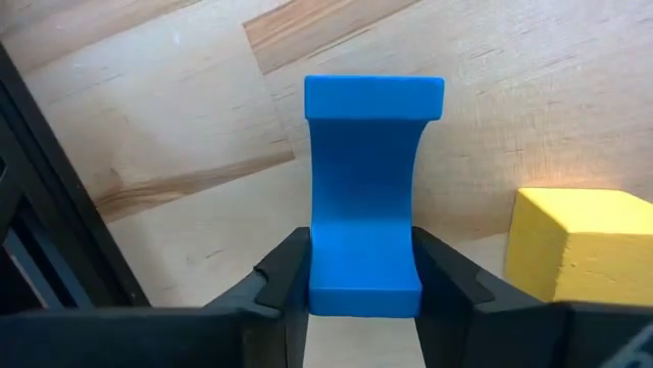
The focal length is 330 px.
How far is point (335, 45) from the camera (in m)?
0.09
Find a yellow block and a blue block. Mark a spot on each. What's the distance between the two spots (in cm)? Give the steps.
Yellow block: pixel (579, 259), depth ≈ 7.7 cm
Blue block: pixel (370, 112), depth ≈ 8.3 cm
Difference across the image ≈ 6.0 cm
Depth difference = 8.3 − 7.7 = 0.6 cm
Total distance = √(difference across the image² + depth difference²) = √(6.0² + 0.6²) = 6.0 cm
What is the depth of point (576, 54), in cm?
8.6
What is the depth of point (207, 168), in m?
0.11
